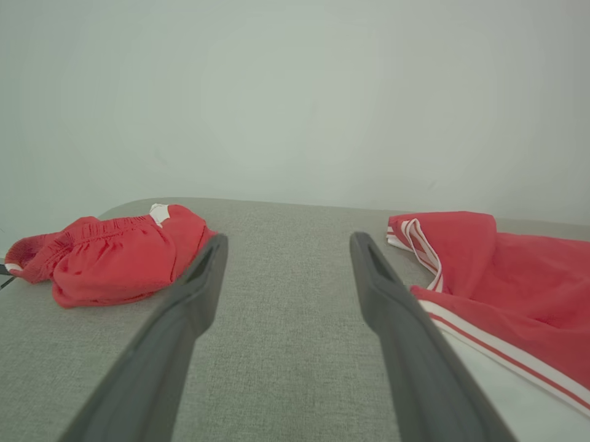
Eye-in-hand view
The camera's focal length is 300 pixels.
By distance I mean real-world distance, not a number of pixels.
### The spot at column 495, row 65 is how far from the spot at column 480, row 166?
Going straight from the spot at column 480, row 166 to the spot at column 495, row 65 covers 0.186 m.

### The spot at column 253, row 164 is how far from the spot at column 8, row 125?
Going straight from the spot at column 8, row 125 to the spot at column 253, row 164 covers 0.544 m.

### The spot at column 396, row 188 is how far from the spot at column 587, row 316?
Going straight from the spot at column 587, row 316 to the spot at column 396, row 188 covers 0.424 m.

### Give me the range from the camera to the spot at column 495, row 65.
The depth at the spot at column 495, row 65 is 0.546 m.

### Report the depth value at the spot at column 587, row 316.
The depth of the spot at column 587, row 316 is 0.250 m.

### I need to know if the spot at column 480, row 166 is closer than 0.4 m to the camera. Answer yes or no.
No

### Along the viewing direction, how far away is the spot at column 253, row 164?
The estimated depth of the spot at column 253, row 164 from the camera is 0.629 m.

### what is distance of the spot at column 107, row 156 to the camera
The spot at column 107, row 156 lies at roughly 0.630 m from the camera.

